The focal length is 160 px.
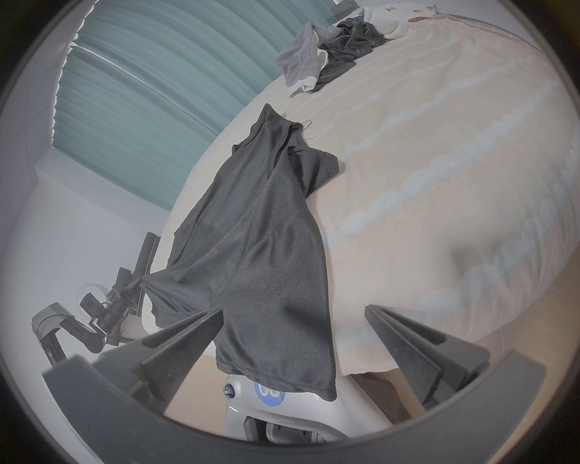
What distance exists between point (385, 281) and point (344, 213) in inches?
2.48

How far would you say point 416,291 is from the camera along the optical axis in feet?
0.242

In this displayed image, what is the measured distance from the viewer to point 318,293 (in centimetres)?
11.3

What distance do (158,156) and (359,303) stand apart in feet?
7.742

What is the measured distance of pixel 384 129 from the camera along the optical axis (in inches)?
5.06

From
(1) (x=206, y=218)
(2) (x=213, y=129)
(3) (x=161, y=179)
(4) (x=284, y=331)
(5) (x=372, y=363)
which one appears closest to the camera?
(5) (x=372, y=363)

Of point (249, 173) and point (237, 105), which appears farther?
point (237, 105)

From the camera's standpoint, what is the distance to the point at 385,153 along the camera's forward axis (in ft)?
0.394

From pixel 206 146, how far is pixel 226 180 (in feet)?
5.441

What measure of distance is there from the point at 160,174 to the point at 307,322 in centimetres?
250.0

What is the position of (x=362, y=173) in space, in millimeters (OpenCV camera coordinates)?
(66, -52, 129)

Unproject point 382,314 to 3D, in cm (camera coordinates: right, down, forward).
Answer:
(5.0, 4.5, 7.0)

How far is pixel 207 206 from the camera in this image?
366mm

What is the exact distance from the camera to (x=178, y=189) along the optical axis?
1962mm

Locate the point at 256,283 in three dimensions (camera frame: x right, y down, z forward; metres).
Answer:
(-0.034, 0.053, 0.154)

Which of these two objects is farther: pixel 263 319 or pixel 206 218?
pixel 206 218

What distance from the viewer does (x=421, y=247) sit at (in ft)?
0.262

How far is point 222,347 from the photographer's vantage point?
0.487ft

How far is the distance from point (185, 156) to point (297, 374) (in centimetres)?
219.3

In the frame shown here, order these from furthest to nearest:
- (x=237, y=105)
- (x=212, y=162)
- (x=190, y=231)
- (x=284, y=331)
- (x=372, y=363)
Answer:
1. (x=237, y=105)
2. (x=212, y=162)
3. (x=190, y=231)
4. (x=284, y=331)
5. (x=372, y=363)

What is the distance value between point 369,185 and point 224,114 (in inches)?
69.23

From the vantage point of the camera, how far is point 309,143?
0.204 metres

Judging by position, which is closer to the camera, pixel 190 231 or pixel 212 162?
pixel 190 231
